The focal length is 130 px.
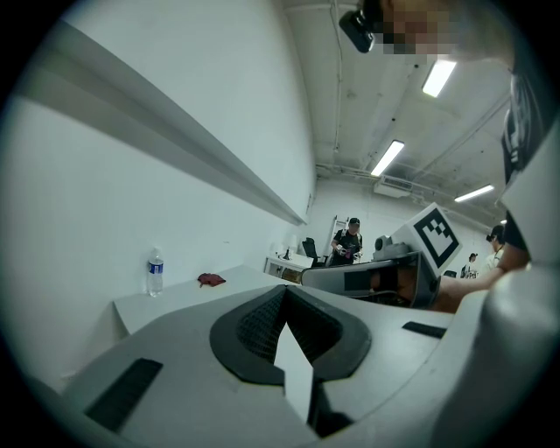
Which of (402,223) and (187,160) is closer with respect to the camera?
(187,160)

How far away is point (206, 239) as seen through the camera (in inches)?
27.11

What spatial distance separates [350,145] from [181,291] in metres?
3.164

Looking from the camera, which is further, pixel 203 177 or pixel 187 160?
pixel 203 177

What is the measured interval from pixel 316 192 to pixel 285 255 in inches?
106.96

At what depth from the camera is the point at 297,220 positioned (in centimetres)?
290.1

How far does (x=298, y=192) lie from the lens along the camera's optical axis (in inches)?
74.19

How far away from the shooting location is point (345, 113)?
1.563 m

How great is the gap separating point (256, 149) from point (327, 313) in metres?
0.799

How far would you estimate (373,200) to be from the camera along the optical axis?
3473 millimetres

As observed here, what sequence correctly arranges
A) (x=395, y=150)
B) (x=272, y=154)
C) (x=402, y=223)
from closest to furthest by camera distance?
1. (x=272, y=154)
2. (x=395, y=150)
3. (x=402, y=223)

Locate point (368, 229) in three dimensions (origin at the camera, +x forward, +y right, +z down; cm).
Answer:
(343.3, 253.8, 20.4)

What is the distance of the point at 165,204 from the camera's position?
17.01 inches

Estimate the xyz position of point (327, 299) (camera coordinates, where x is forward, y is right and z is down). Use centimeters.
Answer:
(8.4, 3.3, 5.5)

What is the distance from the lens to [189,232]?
22.64 inches

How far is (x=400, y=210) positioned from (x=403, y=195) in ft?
1.719

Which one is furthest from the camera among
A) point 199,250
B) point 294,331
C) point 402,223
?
point 402,223

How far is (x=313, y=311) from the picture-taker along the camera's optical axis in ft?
0.241

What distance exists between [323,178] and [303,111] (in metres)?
2.759

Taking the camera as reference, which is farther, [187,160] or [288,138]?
[288,138]

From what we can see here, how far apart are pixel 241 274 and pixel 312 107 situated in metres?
2.257

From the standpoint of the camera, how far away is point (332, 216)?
371.6 cm

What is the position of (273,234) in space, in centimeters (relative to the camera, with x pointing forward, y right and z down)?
(171.2, -10.5, 14.9)
